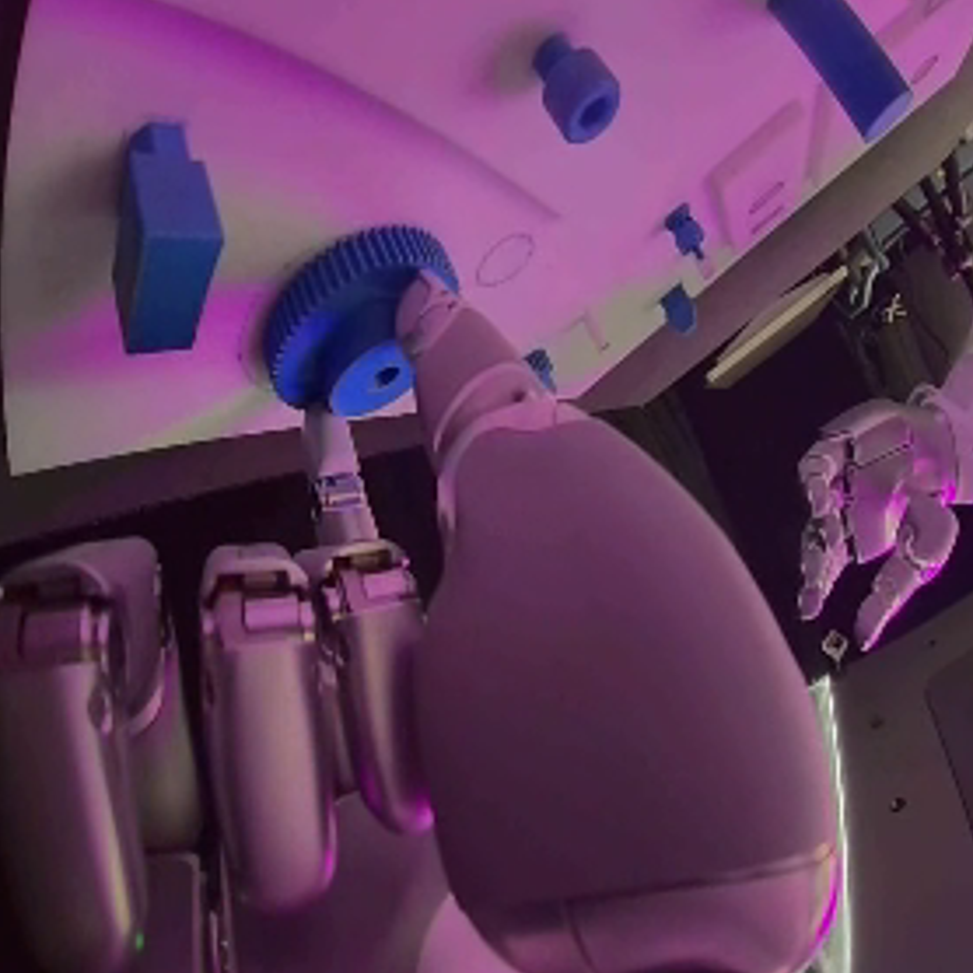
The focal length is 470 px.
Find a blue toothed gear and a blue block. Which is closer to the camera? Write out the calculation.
Blue toothed gear: at (358, 316), depth: about 11.9 cm
Blue block: at (162, 236), depth: about 5.6 cm
Comparison: 5.6 < 11.9
Answer: blue block
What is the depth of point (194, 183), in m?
0.06
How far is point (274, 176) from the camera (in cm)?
8.4
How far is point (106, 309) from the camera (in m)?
0.09
